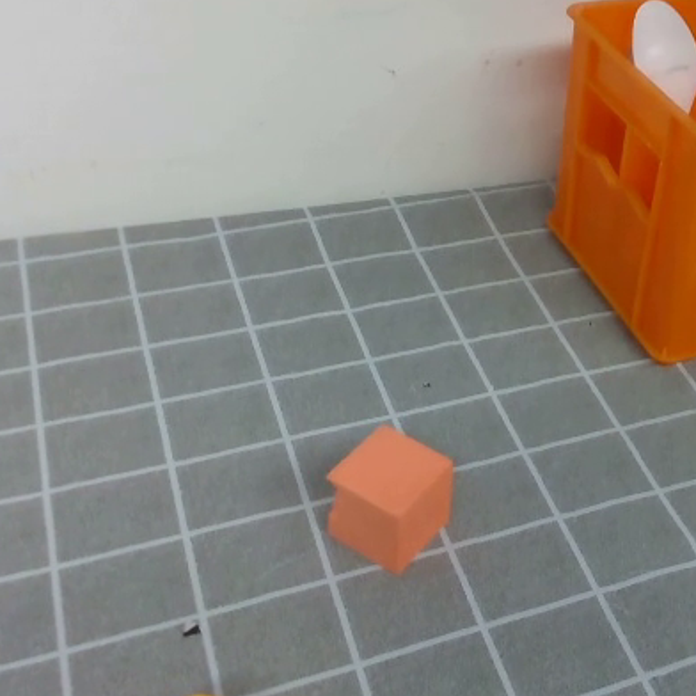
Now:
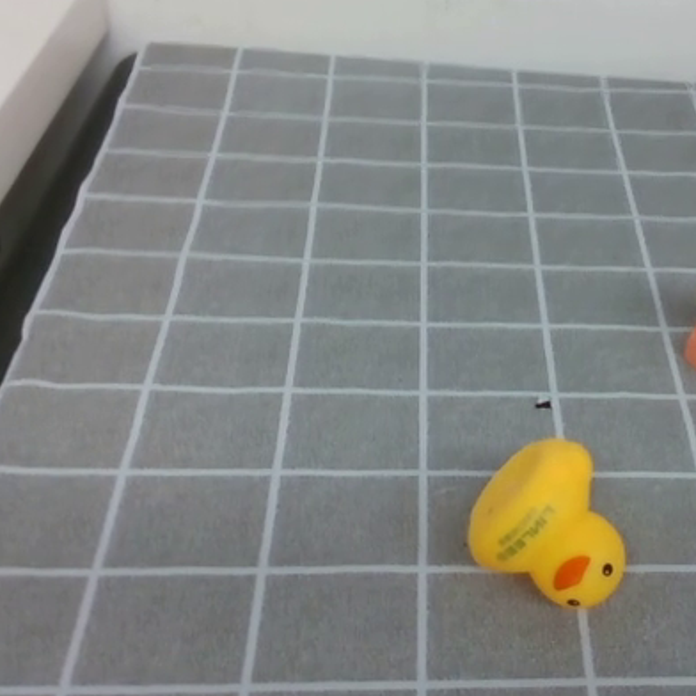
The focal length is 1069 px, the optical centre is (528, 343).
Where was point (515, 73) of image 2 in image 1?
[122, 232]
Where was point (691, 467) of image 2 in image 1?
[347, 659]
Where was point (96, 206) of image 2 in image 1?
out of view
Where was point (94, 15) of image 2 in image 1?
out of view
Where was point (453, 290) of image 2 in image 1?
[82, 516]
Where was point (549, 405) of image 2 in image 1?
[198, 630]
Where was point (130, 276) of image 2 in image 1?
out of view
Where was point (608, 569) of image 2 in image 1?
out of view
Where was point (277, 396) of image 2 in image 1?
out of view
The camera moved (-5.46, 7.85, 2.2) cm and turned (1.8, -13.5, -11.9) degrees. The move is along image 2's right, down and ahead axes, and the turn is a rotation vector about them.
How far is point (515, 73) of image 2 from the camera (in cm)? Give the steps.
Match in image 1: (122, 232)
Lens distortion: small
With the camera's turn undone = (122, 232) rotated by (-1.8, 13.5, 11.9) degrees = (416, 220)
Disparity in y = 220 - 73 = 147 px
Pixels from centre = 220 - 343 = -123 px
Depth = (focal length × move down - pixels from centre × move ahead) / disparity = (1069 × 7.85 - (-123) × 2.2) / 147 = (8391.65 - (-270.6)) / 147 = 8662.25 / 147 = 58.9 cm
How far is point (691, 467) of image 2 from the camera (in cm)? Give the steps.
Match in image 1: (347, 659)
Lens distortion: small
With the camera's turn undone = (347, 659) rotated by (-1.8, 13.5, 11.9) degrees = (534, 672)
Disparity in y = 672 - 467 = 205 px
Pixels from centre = 672 - 343 = 329 px
Depth = (focal length × move down - pixels from centre × move ahead) / disparity = (1069 × 7.85 - 329 × 2.2) / 205 = (8391.65 - 723.8) / 205 = 7667.85 / 205 = 37.4 cm
